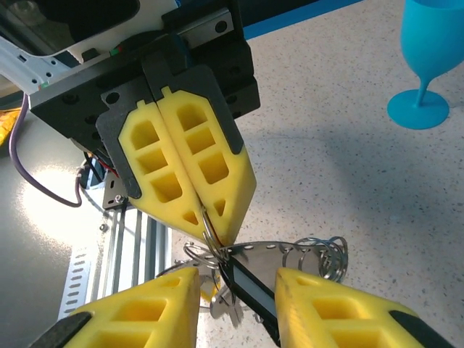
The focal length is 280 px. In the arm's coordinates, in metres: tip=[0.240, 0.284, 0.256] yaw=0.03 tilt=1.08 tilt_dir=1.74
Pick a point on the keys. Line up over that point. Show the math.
Keys: at (246, 286)
Spot straight below the gripper: (245, 290)
Offset right in the image ≈ 0.000 m
Offset up in the image ≈ 0.002 m
Image right, in the arm's axes = (cos(yaw), sin(yaw)) = (cos(0.03), sin(0.03)) = (1.000, 0.030)
Image up, in the arm's axes = (-sin(yaw), cos(yaw)) = (-0.030, 1.000)
Move = offset right * image right + offset up * image up = 0.000 * (1.000, 0.030) + 0.002 * (-0.030, 1.000) = (0.000, 0.002) m
Goal = tip + move = (0.240, 0.284) + (0.000, 0.002) = (0.240, 0.286) m
Length of the move = sqrt(0.000^2 + 0.002^2) = 0.002 m
Lined up before moving (within 0.02 m)? 0.002 < 0.02, so yes
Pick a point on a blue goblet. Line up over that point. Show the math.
Blue goblet: at (428, 59)
Spot straight below the gripper: (245, 290)
Offset right in the image ≈ 0.180 m
Offset up in the image ≈ 0.248 m
Image right, in the arm's axes = (cos(yaw), sin(yaw)) = (cos(0.03), sin(0.03)) = (1.000, 0.030)
Image up, in the arm's axes = (-sin(yaw), cos(yaw)) = (-0.030, 1.000)
Move = offset right * image right + offset up * image up = 0.180 * (1.000, 0.030) + 0.248 * (-0.030, 1.000) = (0.173, 0.253) m
Goal = tip + move = (0.240, 0.284) + (0.173, 0.253) = (0.413, 0.537) m
Length of the move = sqrt(0.173^2 + 0.253^2) = 0.306 m
Lined up before moving (within 0.02 m)? 0.306 >= 0.02, so no
